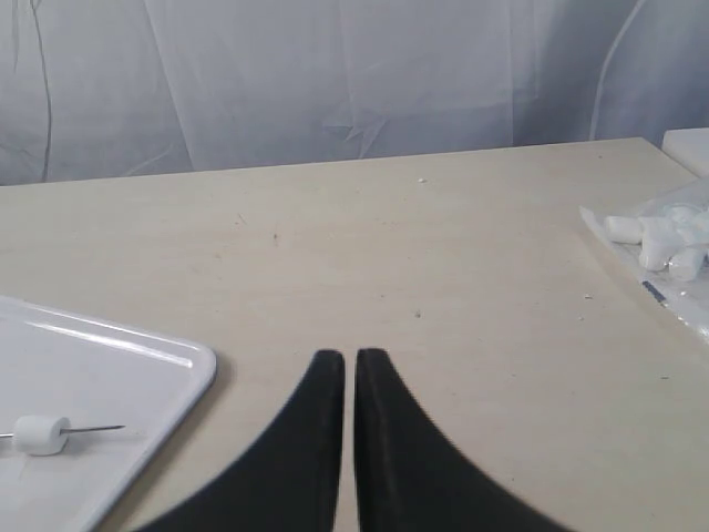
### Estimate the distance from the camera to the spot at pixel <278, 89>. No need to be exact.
~30 inches.

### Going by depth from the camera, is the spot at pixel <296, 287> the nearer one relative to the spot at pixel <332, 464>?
No.

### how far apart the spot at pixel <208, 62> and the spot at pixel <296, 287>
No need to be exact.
~17 inches.

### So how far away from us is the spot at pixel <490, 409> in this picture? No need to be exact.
~13 inches.

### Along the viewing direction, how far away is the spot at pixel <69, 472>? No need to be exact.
~12 inches.

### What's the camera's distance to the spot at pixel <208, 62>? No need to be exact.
~29 inches.

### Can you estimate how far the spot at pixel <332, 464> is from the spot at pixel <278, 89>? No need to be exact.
~29 inches.

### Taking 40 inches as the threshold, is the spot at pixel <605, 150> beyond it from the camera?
No.

